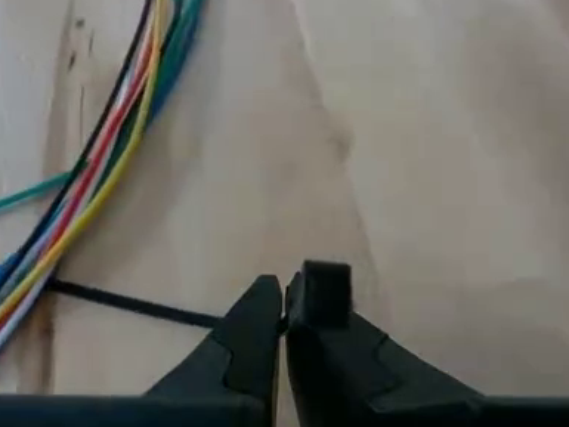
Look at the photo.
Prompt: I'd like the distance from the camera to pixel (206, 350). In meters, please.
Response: Estimated at 0.069 m.

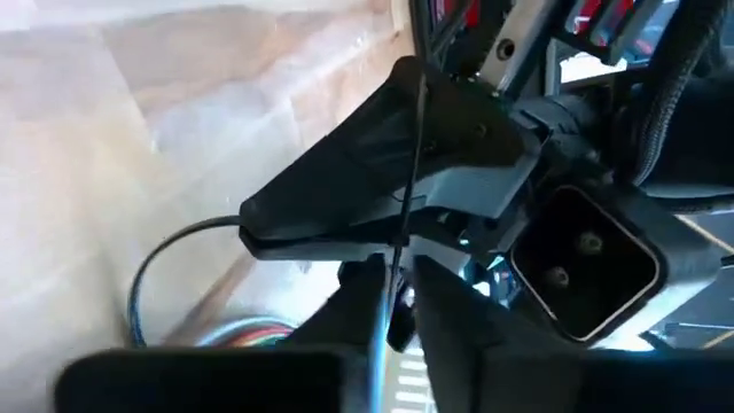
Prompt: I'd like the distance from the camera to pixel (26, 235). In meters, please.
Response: Estimated at 0.088 m.

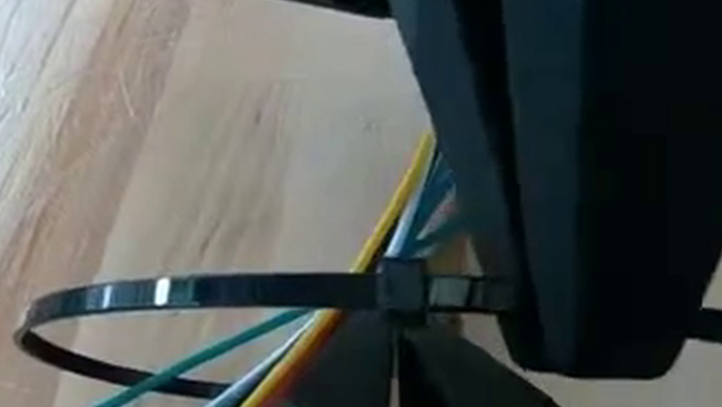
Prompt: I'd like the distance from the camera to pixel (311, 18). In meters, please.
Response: Estimated at 0.223 m.

